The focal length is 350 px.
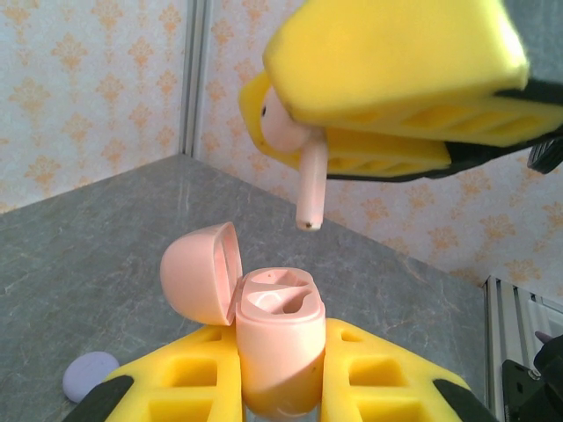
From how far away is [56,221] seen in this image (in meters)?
0.532

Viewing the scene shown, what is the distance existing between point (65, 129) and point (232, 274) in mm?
635

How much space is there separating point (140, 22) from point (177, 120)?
0.232 metres

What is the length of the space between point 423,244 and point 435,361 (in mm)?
286

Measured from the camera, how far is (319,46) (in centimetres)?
5.7

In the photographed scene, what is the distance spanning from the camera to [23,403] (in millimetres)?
313

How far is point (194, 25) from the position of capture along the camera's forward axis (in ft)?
2.367

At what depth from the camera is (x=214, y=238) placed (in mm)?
75

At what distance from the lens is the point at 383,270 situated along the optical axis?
598 millimetres

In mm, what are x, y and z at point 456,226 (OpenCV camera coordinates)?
(338, 27, 647)

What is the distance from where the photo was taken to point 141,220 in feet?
1.903

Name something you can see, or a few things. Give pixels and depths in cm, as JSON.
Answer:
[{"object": "pink charging case", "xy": [277, 343], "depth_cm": 6.7}, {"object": "held pink earbud", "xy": [308, 167], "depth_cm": 7.3}]

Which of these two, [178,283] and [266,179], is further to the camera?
[266,179]

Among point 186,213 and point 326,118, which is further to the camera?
point 186,213

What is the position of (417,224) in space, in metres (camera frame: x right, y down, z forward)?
(0.277, 0.025, 0.681)

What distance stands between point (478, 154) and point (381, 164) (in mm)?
34

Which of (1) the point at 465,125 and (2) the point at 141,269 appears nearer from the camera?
(1) the point at 465,125

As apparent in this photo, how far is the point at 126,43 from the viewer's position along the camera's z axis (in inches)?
24.68
